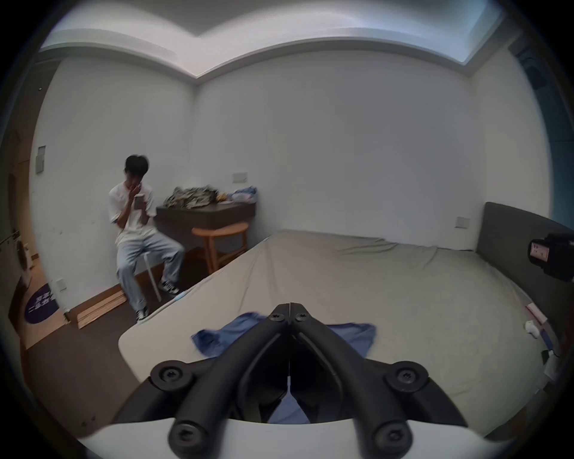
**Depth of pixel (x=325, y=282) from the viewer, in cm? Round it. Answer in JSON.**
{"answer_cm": 75}

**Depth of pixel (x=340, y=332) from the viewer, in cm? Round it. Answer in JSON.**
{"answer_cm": 44}

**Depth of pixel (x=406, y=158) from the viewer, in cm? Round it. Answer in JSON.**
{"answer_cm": 109}

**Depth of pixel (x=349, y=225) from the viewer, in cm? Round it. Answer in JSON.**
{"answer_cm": 140}

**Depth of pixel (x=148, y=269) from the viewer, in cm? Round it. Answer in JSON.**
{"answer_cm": 106}

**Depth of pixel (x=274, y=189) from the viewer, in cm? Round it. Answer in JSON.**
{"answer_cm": 155}

